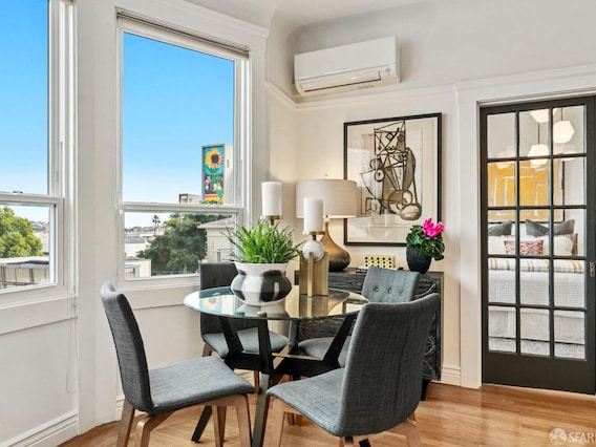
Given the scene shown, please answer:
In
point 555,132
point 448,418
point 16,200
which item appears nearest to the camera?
point 16,200

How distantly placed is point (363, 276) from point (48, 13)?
8.22 feet

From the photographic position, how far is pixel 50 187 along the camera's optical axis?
7.13 feet

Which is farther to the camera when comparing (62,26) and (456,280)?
(456,280)

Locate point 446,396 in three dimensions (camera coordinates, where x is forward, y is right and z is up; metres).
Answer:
(2.94, 1.03, -1.20)

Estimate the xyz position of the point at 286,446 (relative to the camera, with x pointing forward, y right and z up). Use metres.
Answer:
(2.22, -0.06, -1.19)

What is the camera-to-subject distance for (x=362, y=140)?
352cm

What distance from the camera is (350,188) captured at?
315 centimetres

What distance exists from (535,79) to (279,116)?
189 cm

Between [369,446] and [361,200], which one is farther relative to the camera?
[361,200]

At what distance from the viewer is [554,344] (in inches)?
120

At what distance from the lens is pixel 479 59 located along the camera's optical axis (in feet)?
10.4

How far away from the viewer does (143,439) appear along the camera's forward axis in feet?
4.96

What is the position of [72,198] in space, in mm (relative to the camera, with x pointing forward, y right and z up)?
(2219, -1219, 133)

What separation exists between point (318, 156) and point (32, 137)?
2217 mm

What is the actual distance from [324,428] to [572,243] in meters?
2.50

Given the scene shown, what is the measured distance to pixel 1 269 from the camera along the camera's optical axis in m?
1.94

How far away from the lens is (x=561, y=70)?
2929 mm

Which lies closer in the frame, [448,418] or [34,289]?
[34,289]

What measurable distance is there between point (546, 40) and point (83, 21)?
9.94ft

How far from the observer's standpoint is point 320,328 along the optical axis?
312cm

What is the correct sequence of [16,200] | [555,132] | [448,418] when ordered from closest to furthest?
[16,200]
[448,418]
[555,132]

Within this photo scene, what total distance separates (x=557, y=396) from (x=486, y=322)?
638mm
